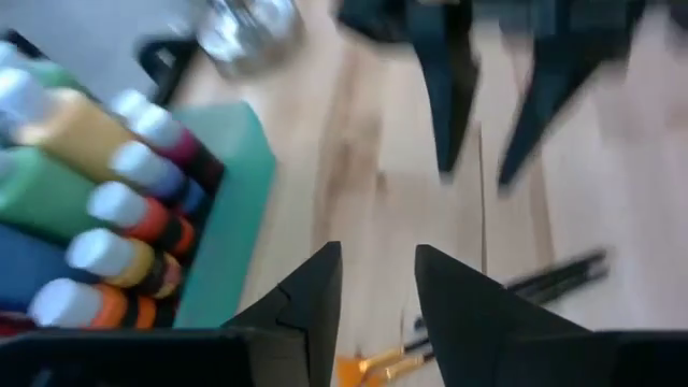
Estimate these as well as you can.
Left/right offset of the orange-tipped brush at pixel (x=355, y=367) with respect to the end effector?
Answer: 5mm to the left
Camera-to-orange-tipped brush at pixel (x=355, y=367) range?
A: 103mm
B: 155mm
C: 233mm
D: 68mm
Answer: C
Work out whether, in its camera frame, the gripper shifts up or down to point straight at the orange-tipped brush at pixel (x=355, y=367).
A: up
B: down
Answer: B
